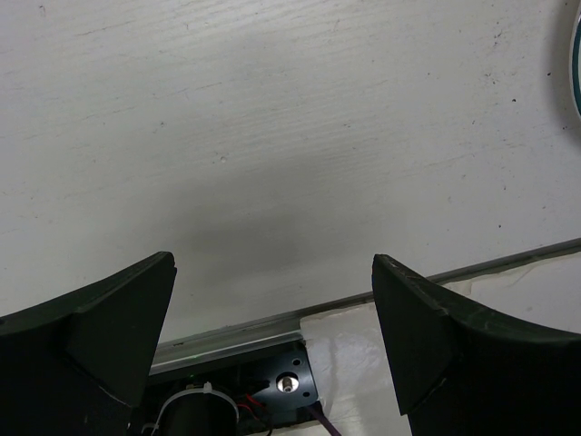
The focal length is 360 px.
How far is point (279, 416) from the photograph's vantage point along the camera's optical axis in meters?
0.338

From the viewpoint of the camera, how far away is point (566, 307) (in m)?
0.303

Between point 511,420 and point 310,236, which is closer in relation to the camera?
point 511,420

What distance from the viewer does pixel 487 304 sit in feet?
0.966

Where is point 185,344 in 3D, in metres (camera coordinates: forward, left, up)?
(0.295, 0.081, -0.102)

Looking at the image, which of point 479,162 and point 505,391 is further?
point 479,162

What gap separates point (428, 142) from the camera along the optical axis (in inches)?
9.37

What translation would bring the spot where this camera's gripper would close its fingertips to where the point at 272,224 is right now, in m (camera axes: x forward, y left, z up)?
(0.105, 0.002, 0.014)

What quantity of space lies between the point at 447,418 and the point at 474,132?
209 mm

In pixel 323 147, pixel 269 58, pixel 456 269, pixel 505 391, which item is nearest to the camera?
pixel 505 391

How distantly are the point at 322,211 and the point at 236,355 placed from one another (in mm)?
146

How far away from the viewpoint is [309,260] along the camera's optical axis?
0.882 ft

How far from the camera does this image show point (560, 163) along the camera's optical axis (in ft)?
0.828

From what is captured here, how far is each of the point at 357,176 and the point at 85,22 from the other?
0.185m

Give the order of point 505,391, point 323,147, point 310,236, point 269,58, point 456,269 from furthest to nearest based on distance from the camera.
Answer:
point 456,269, point 310,236, point 323,147, point 269,58, point 505,391

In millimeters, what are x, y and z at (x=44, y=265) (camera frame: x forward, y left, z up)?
(252, 171, -32)

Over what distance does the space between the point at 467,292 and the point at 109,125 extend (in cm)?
29.1

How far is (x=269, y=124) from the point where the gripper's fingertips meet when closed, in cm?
10.8

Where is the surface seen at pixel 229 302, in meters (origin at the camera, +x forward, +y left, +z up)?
(0.279, 0.043, -0.064)

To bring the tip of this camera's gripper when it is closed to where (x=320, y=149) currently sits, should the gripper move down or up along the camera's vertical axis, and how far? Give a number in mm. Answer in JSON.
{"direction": "up", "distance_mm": 64}

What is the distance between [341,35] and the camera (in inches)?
8.15

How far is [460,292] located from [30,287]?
0.331 m

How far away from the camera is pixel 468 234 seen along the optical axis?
0.889 feet

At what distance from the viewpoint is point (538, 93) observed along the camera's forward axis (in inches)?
9.07

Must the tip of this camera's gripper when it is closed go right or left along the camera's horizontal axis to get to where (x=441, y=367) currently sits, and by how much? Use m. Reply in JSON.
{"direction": "right", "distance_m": 0.043}

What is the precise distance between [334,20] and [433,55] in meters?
0.065

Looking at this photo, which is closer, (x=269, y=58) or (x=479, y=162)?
(x=269, y=58)
